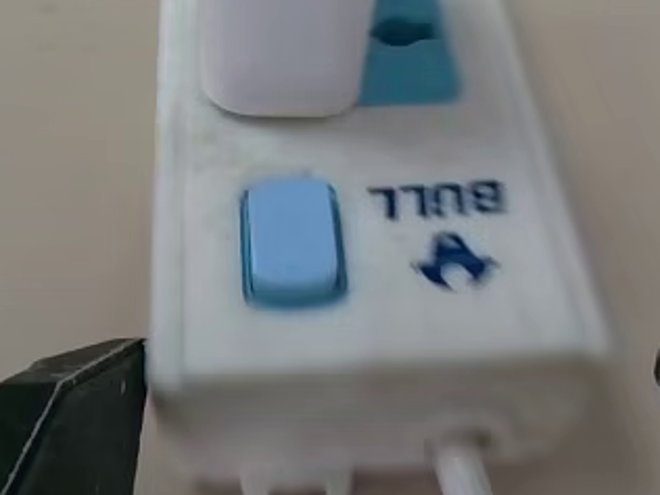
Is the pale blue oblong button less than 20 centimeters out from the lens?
yep
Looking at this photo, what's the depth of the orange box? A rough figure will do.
No orange box in view, so I can't say.
